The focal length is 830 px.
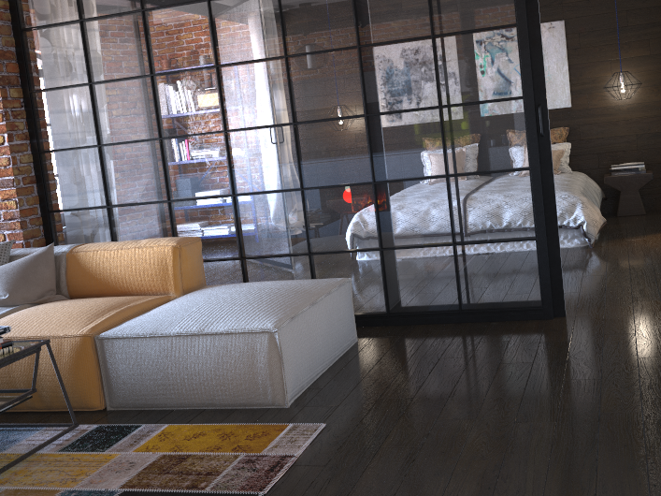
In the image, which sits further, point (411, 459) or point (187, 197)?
point (187, 197)

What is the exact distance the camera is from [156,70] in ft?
16.1

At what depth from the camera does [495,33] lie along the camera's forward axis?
4243mm

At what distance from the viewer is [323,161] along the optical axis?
15.3ft

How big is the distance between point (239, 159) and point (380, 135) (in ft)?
2.84

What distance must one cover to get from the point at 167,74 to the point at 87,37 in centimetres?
57

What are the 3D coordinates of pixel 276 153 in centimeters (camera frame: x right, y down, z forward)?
(-31, -54, 476)

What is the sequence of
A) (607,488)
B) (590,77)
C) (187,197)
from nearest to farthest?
(607,488)
(187,197)
(590,77)

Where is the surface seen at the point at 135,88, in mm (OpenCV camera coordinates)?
(-1159, -950, 4983)

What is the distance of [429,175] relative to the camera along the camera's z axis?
4.49 meters

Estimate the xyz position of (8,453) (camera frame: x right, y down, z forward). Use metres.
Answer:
(-1.26, 0.81, 3.40)

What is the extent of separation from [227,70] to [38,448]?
236cm

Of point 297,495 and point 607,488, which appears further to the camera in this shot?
point 297,495

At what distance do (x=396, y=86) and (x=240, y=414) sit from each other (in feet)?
6.45

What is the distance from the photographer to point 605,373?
11.2 feet

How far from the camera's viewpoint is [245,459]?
301cm

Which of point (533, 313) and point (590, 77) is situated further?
point (590, 77)

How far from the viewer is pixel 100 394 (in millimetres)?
3812

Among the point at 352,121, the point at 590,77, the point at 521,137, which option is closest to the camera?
the point at 521,137

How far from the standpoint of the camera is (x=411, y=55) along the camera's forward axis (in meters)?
4.41

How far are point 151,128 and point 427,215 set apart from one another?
1.75 meters

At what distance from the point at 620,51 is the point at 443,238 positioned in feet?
14.7

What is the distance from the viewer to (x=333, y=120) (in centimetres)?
461
